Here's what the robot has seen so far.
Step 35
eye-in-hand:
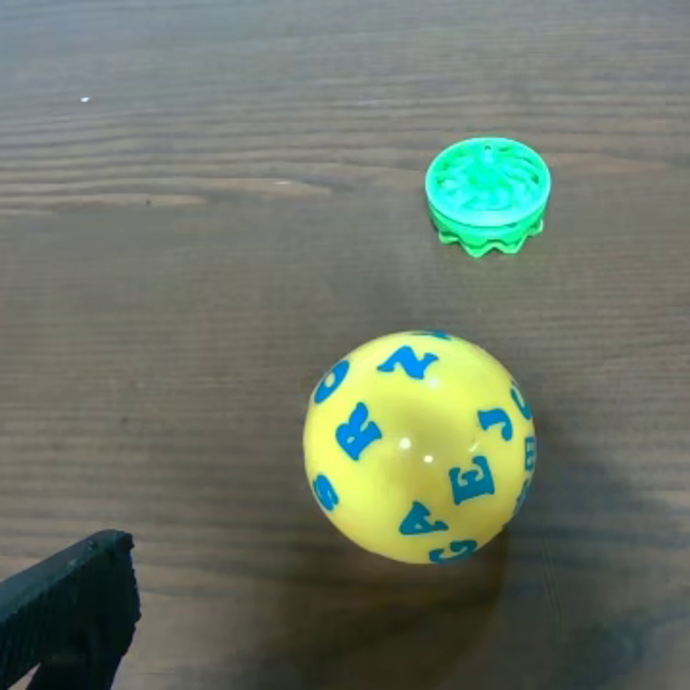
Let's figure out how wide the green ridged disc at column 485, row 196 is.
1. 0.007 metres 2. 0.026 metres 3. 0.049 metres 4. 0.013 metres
3
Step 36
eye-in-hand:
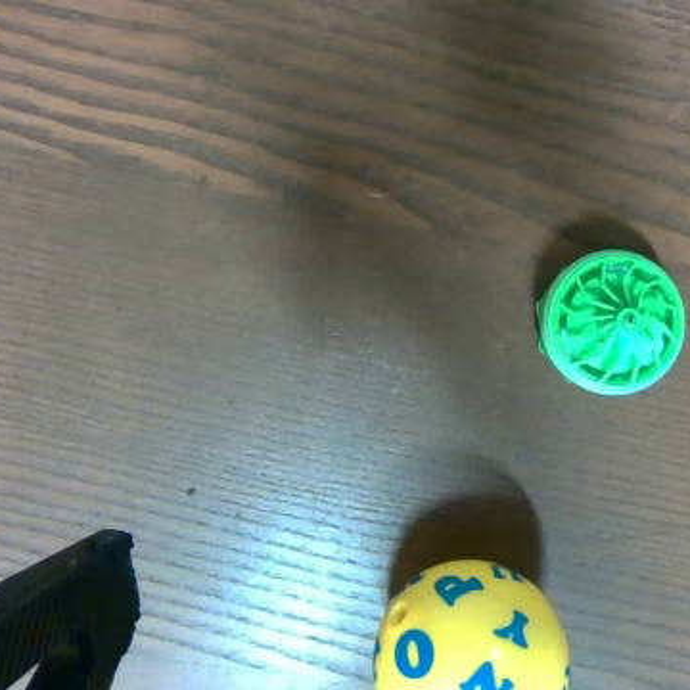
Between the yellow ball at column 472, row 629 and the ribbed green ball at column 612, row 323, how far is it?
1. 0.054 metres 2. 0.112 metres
2
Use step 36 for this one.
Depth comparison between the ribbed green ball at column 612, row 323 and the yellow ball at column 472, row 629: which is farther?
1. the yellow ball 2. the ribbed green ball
2
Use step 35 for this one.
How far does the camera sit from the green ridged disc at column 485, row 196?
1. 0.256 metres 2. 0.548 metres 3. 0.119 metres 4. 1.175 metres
1
